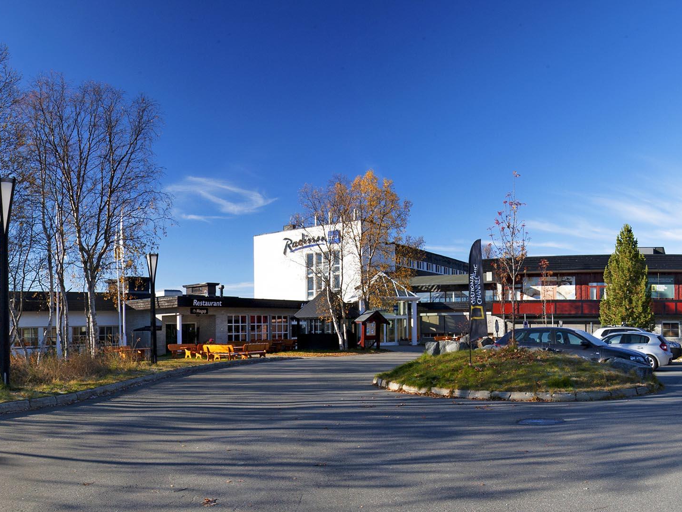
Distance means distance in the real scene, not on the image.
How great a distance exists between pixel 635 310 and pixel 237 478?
38.1 m

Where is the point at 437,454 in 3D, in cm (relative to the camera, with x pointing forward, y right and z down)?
(783, 119, 246)

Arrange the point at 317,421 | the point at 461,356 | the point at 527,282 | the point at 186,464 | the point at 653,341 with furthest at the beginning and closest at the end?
the point at 527,282 > the point at 653,341 > the point at 461,356 > the point at 317,421 > the point at 186,464

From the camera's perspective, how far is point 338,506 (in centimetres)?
569

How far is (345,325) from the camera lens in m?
40.9

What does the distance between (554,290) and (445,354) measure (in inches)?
1172

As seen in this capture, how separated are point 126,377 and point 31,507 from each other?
1330 centimetres

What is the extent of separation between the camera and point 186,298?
122 ft

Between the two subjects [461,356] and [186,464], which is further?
[461,356]

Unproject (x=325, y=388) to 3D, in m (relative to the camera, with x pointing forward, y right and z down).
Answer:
(16.05, -0.42, 3.41)

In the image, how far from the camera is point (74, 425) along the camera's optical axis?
10.2 metres

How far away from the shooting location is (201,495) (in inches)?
237

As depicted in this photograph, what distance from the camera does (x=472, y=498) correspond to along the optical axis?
19.5 feet

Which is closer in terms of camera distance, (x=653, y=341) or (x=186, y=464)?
(x=186, y=464)

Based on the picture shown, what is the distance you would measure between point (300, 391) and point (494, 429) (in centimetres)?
669

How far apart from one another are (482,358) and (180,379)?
9376 millimetres

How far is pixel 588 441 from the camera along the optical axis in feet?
28.0

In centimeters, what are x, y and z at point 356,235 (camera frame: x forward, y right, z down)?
(4219, 101, -138)

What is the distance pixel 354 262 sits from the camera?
49.8 meters

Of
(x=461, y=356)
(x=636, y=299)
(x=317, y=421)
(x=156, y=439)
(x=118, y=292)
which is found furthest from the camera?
(x=636, y=299)

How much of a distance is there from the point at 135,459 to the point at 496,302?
41618 mm

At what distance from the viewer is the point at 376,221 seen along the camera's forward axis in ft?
138

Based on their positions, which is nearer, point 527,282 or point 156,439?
point 156,439
